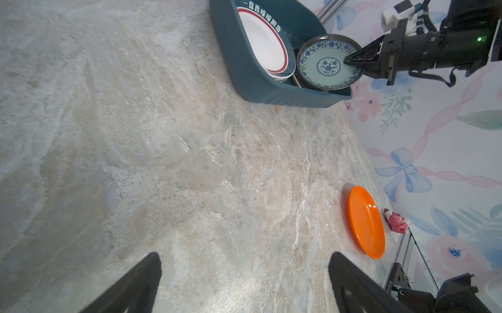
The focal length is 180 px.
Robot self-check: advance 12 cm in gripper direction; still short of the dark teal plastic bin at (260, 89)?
yep
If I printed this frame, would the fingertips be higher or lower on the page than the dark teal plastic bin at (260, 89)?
lower
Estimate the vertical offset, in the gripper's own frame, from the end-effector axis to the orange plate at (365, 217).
22.3 cm down
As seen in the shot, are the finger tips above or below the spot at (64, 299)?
above
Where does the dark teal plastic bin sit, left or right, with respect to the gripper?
right
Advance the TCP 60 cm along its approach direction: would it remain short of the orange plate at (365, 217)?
nope
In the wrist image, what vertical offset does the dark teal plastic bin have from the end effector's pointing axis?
5.6 cm up
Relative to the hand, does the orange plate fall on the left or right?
right
